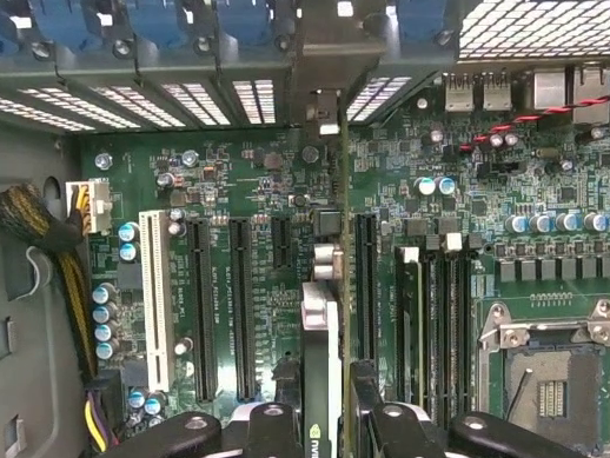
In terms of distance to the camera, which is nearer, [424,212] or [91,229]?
[91,229]

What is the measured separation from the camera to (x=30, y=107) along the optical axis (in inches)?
5.96

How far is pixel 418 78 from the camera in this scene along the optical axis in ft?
0.45

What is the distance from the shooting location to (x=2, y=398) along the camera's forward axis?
0.17 metres

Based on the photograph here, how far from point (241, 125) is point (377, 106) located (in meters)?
0.07

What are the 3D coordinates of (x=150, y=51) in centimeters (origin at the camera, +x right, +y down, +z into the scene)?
(-3.9, -4.5, 11.5)

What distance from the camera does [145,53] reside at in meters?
0.12

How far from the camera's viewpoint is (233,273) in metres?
0.23

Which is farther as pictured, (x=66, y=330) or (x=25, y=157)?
(x=66, y=330)

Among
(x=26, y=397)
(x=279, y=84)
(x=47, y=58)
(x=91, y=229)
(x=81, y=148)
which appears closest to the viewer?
(x=47, y=58)

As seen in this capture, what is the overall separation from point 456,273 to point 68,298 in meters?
0.19

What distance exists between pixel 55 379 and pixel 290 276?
11.6 cm

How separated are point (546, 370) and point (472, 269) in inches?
2.61

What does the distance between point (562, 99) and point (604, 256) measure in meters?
0.09

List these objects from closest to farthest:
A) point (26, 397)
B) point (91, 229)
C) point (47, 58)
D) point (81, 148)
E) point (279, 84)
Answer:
point (47, 58) → point (279, 84) → point (26, 397) → point (91, 229) → point (81, 148)

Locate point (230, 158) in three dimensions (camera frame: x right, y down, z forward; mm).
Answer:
(-37, -35, 226)

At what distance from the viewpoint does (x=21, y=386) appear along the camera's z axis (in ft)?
0.59

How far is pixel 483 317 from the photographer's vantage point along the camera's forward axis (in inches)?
9.34

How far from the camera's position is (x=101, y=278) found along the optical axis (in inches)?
8.94

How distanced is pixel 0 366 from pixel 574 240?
26.2 centimetres

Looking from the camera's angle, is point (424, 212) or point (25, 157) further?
point (424, 212)

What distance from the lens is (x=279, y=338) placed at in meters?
0.23

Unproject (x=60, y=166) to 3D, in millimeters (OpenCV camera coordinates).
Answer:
(-114, -29, 213)
